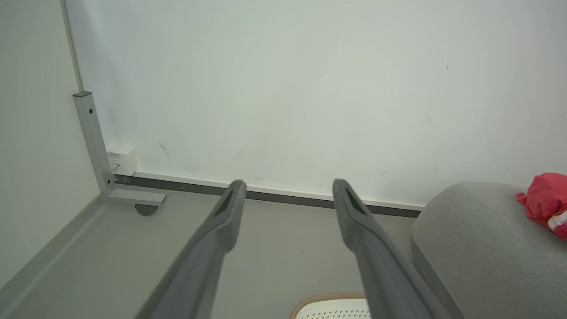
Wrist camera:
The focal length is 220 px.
Need depth of point (x=326, y=102) from the camera. [inches] Format: JSON
Answer:
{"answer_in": 27}
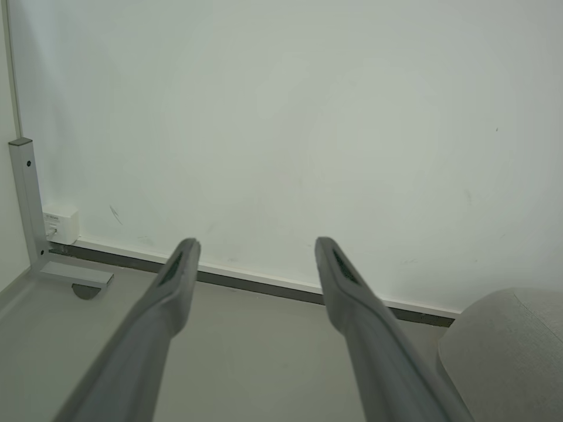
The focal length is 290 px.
Need depth of point (x=540, y=196) from the camera. [inches] Format: JSON
Answer:
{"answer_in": 31}
